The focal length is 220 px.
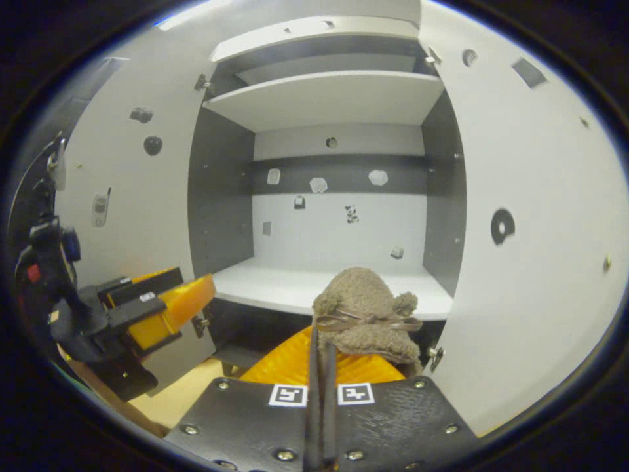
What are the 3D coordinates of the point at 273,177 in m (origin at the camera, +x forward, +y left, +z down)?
(0.602, 0.124, -0.201)

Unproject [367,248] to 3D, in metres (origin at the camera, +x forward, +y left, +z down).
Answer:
(0.557, -0.146, 0.037)

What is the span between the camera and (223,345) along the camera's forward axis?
41.1 cm

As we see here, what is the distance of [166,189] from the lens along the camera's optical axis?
29.3cm

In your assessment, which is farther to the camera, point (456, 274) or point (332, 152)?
point (332, 152)

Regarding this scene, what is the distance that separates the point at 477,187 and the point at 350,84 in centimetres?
31.9

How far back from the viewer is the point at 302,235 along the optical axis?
23.89 inches

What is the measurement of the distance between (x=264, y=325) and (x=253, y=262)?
207mm

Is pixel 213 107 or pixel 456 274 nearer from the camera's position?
pixel 456 274

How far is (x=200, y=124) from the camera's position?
1.152ft

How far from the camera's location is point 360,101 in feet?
1.23

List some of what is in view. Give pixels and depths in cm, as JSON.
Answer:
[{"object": "fuzzy brown shoe", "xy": [367, 313], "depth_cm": 12.0}]

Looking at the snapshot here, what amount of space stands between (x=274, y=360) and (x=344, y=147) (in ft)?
1.90

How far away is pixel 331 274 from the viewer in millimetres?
505

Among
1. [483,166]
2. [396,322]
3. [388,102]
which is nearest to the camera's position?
[396,322]

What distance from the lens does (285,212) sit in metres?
0.61

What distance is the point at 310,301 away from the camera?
1.108 ft

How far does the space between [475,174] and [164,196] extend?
0.47 meters
